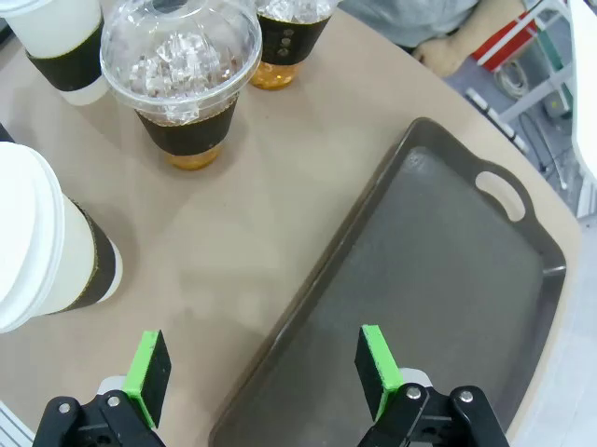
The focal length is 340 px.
Of the paper cup at column 47, row 242 and the spot at pixel column 215, row 173, the camera is farther from the spot at pixel column 215, row 173.
In terms of distance to the camera, between the spot at pixel column 493, row 238 and the spot at pixel column 185, row 342 the larger belongs to the spot at pixel column 493, row 238.
Between the spot at pixel column 101, row 122 and the spot at pixel column 537, row 242, the greater distance from the camera belongs to the spot at pixel column 537, row 242.
By my estimate, the spot at pixel column 426, row 112 is 36.5 centimetres from the camera.
Relative to the camera, the spot at pixel column 509, row 301 sits at a depth of 33.9 centimetres.
As the crow flies, the paper cup at column 47, row 242 to the spot at pixel column 493, row 238 is 40.6 centimetres.
